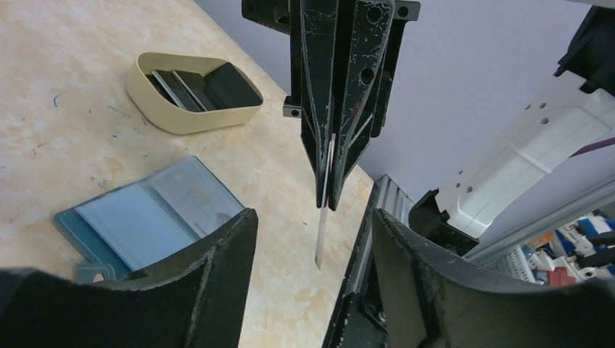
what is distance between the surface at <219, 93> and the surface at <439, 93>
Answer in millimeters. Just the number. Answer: 443
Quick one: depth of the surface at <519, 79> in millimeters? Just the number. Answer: 594
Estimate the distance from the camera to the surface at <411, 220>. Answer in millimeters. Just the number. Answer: 442
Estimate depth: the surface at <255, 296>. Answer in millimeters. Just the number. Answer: 313
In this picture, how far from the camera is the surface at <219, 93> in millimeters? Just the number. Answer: 462
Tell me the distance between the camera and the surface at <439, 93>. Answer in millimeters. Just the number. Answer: 645
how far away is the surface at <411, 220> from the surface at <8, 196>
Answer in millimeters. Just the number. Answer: 424
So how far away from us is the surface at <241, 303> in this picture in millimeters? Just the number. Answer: 115
